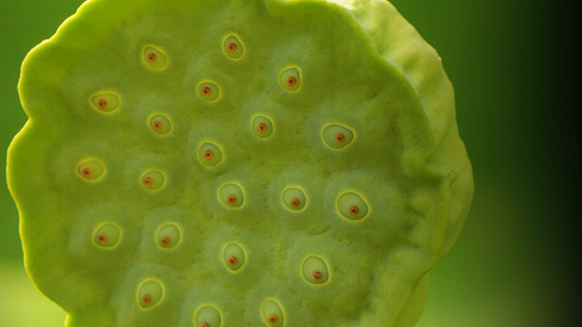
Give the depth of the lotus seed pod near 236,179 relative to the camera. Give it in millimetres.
205mm
